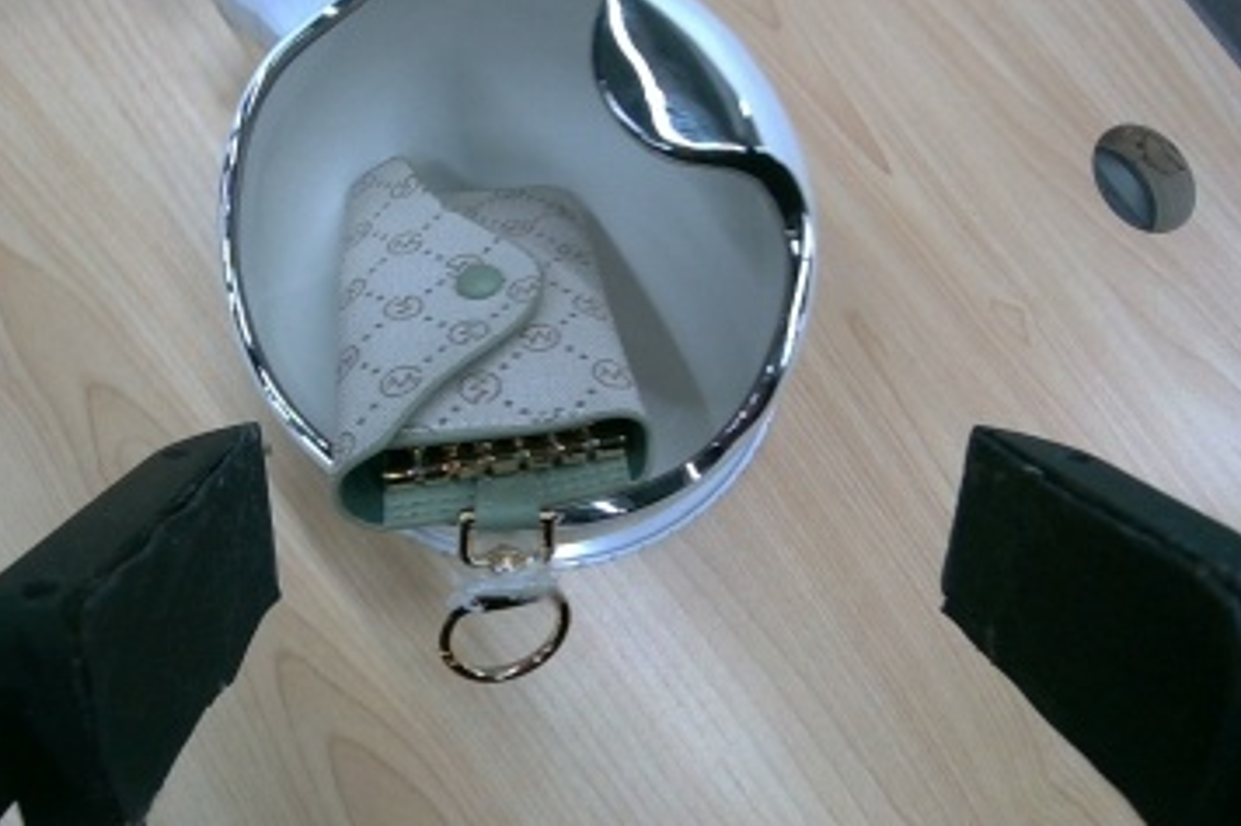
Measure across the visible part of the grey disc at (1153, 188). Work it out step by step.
Real span ≈ 5.1 cm
Endpoints: (1101, 135), (1187, 222)
Apparent span = √((1187 - 1101)² + (222 - 135)²) = 122 px
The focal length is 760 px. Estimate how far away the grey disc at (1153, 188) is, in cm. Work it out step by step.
Distance from the camera = focal length × real span / apparent span = 760 × 5.1 / 122 = 31.8 cm
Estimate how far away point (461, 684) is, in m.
0.224
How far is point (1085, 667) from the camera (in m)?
0.073
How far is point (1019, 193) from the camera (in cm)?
30.1
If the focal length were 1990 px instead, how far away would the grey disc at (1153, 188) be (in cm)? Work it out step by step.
Distance from the camera = focal length × real span / apparent span = 1990 × 5.1 / 122 = 83.2 cm
